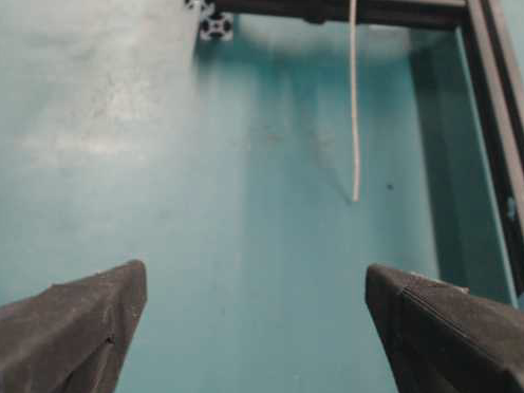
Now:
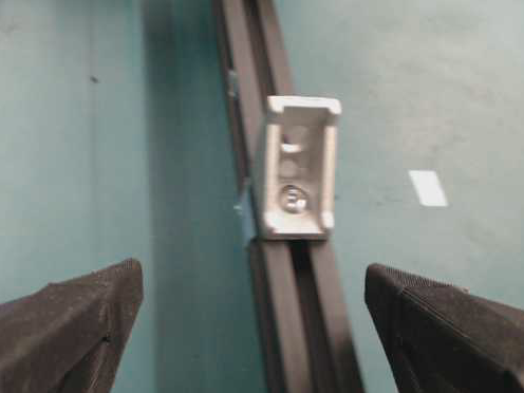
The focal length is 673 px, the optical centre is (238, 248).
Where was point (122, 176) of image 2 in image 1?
[418, 268]
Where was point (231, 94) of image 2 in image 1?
[510, 215]
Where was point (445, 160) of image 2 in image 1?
out of view
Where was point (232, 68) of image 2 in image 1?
[511, 196]
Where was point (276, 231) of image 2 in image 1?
out of view
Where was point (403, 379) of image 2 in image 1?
on the gripper
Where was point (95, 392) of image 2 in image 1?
on the gripper
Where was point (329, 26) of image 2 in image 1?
out of view
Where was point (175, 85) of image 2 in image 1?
[451, 192]
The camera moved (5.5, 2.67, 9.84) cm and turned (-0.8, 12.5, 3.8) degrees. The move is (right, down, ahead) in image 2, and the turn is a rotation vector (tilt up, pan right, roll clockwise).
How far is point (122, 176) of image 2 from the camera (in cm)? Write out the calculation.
In image 1: (418, 268)
Lens distortion: small
Without the rotation = (418, 268) rotated by (0.8, -12.5, -3.8) degrees = (268, 251)
Disparity in x = 268 − 122 = 146 px
Pixels from centre = 268 − 238 = 30 px
Depth = (focal length × move right − pixels from centre × move ahead) ÷ disparity = (673 × 5.5 − 30 × 9.84) ÷ 146 = (3701.5 − 295.2) ÷ 146 = 3406.3 ÷ 146 = 23.3 cm
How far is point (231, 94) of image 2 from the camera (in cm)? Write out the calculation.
In image 1: (510, 215)
Lens distortion: small
Without the rotation = (510, 215) rotated by (0.8, -12.5, -3.8) degrees = (348, 196)
Disparity in x = 348 − 231 = 117 px
Pixels from centre = 348 − 238 = 110 px
Depth = (focal length × move right − pixels from centre × move ahead) ÷ disparity = (673 × 5.5 − 110 × 9.84) ÷ 117 = (3701.5 − 1082.4) ÷ 117 = 2619.1 ÷ 117 = 22.4 cm
